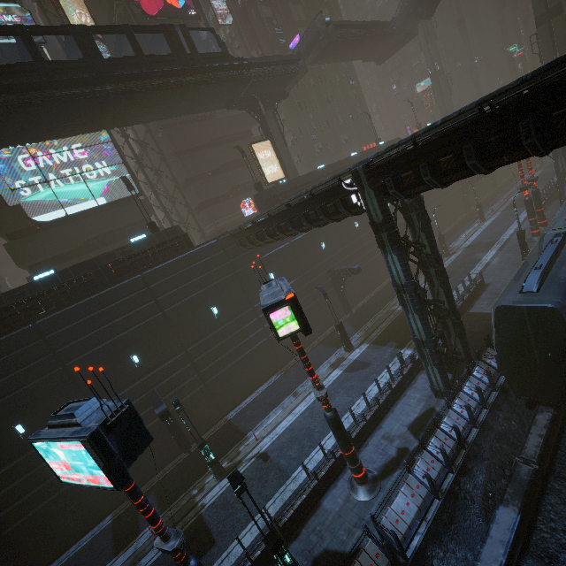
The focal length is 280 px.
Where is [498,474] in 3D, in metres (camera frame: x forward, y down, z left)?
(11.08, 7.50, -8.43)

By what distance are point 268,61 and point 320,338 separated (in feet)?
82.5

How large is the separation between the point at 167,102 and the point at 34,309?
17.9 metres

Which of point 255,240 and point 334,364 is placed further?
point 334,364

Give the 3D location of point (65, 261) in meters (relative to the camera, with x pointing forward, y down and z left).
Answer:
(25.89, -1.98, 19.94)

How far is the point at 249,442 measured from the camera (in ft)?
57.2

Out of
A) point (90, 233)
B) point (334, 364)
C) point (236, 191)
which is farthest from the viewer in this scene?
point (236, 191)

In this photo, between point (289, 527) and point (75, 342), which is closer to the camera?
point (289, 527)

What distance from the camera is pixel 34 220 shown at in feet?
77.1

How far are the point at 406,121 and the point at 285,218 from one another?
75191 mm

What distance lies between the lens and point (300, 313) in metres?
8.94

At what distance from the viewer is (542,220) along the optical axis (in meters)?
26.6

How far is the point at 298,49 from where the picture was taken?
92.6 feet

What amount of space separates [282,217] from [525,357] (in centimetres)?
1289

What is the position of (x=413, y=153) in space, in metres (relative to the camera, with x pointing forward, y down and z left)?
(9.24, -4.23, -4.26)

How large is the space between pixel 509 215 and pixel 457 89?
52.5 metres

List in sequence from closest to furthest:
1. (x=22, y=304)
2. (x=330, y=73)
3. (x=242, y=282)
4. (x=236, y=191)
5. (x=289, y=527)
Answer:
(x=289, y=527)
(x=22, y=304)
(x=242, y=282)
(x=236, y=191)
(x=330, y=73)

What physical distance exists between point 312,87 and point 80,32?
107 feet

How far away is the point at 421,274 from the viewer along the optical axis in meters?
29.5

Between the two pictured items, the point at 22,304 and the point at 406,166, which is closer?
the point at 406,166

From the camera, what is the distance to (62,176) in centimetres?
2477

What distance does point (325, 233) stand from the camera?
27.7 metres

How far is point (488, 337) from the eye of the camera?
50.1 feet
